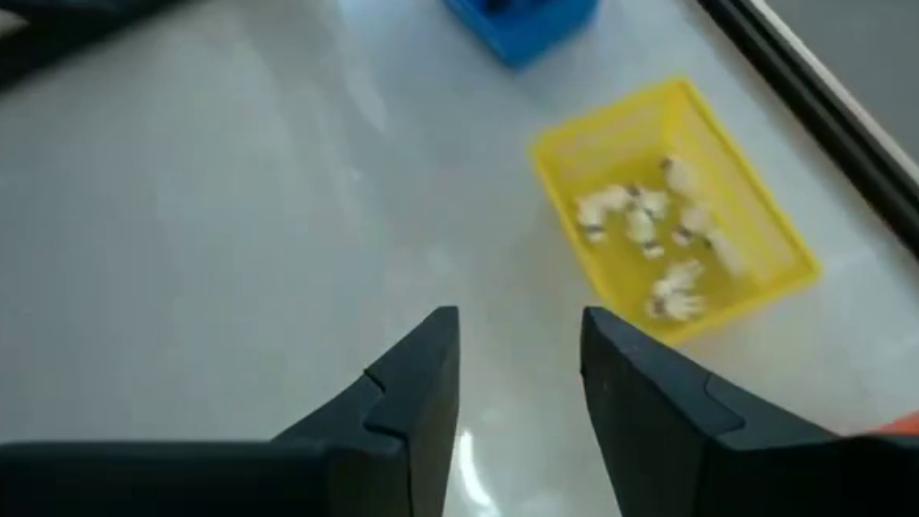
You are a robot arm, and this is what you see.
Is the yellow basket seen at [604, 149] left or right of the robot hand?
right
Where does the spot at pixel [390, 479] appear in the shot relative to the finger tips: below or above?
below
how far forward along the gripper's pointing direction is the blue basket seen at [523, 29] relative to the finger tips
322 mm
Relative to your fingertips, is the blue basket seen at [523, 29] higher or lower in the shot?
higher
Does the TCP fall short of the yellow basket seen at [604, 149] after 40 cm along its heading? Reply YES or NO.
NO
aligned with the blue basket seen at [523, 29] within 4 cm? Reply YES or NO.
NO
